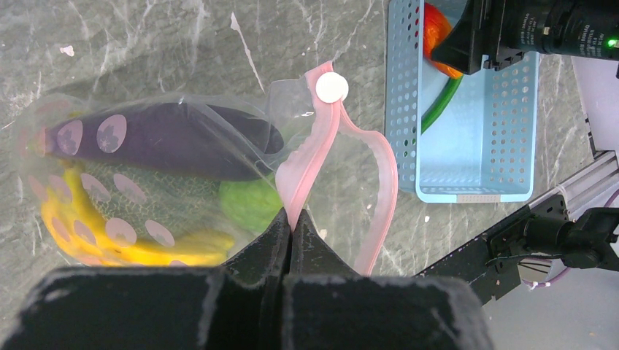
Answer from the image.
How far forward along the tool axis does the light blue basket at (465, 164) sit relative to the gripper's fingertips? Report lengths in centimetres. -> Roughly 26.0 cm.
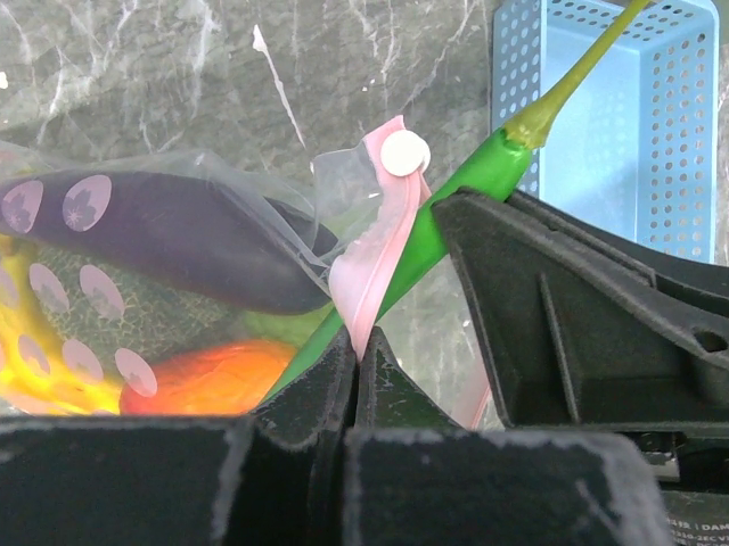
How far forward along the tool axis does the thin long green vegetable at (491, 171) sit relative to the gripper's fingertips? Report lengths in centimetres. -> Roughly 2.9 cm.
